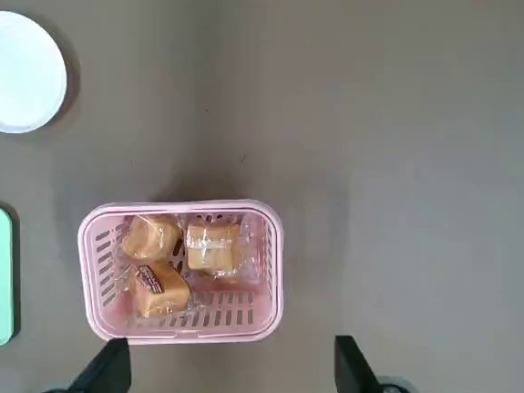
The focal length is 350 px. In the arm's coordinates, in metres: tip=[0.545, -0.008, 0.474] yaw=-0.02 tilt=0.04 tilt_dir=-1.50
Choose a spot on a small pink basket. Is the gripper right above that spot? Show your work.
Small pink basket: pixel (241, 314)
Going straight down, the gripper lands at: (249, 204)
Gap right in the image ≈ -0.013 m
Gap up in the image ≈ -0.166 m
Image right, in the arm's axes = (cos(yaw), sin(yaw)) = (cos(-0.02), sin(-0.02)) = (1.000, -0.020)
Image up, in the arm's axes = (-sin(yaw), cos(yaw)) = (0.020, 1.000)
Move = gap right × image right + gap up × image up = -0.013 × (1.000, -0.020) + (-0.166) × (0.020, 1.000) = (-0.016, -0.166) m
Target = tip + move = (0.545, -0.008) + (-0.016, -0.166) = (0.529, -0.174) m
Length of the move = √((-0.016)² + (-0.166)²) = 0.167 m
Lined up (within 0.02 m)? 0.167 ≥ 0.02, so no
